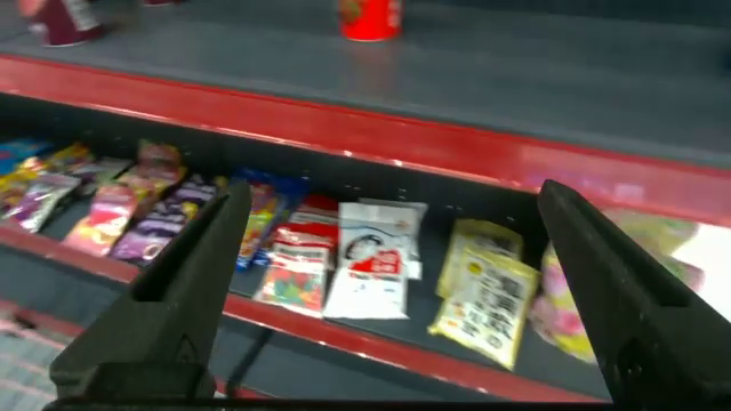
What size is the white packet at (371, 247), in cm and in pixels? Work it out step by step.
Real span ≈ 21.2 cm
Endpoints: (365, 318), (376, 206)
Span in the image = √((376 − 365)² + (318 − 206)²) = 113 px
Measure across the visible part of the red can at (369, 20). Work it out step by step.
Real span ≈ 6.4 cm
Endpoints: (340, 20), (400, 20)
Span in the image = 400 − 340 = 60 px
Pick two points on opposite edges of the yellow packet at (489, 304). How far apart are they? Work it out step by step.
Real span ≈ 11.5 cm
Endpoints: (457, 290), (524, 320)
Span in the image = √((524 − 457)² + (320 − 290)²) = 73 px
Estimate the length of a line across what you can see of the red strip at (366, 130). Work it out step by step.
Real span ≈ 3.7 cm
Endpoints: (362, 159), (370, 113)
Span in the image = √((370 − 362)² + (159 − 113)²) = 47 px
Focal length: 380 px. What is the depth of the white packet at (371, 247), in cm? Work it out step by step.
Distance = focal length × real span ÷ span in the image = 380 × 21.2 ÷ 113 = 71.3 cm
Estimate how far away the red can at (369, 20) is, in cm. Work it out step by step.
Distance = focal length × real span ÷ span in the image = 380 × 6.4 ÷ 60 = 40.5 cm
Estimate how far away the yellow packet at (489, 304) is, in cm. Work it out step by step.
Distance = focal length × real span ÷ span in the image = 380 × 11.5 ÷ 73 = 59.9 cm
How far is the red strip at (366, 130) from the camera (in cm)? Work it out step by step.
Distance = focal length × real span ÷ span in the image = 380 × 3.7 ÷ 47 = 29.9 cm
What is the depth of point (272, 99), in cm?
31.8
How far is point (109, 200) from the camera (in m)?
0.80
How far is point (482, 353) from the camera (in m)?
0.59
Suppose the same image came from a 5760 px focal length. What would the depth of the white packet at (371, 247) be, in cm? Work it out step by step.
Distance = focal length × real span ÷ span in the image = 5760 × 21.2 ÷ 113 = 1080.6 cm
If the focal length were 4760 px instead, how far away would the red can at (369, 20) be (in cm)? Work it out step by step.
Distance = focal length × real span ÷ span in the image = 4760 × 6.4 ÷ 60 = 507.7 cm
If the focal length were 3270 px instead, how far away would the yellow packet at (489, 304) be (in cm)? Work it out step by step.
Distance = focal length × real span ÷ span in the image = 3270 × 11.5 ÷ 73 = 515.1 cm
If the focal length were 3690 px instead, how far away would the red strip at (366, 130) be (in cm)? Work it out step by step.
Distance = focal length × real span ÷ span in the image = 3690 × 3.7 ÷ 47 = 290.5 cm
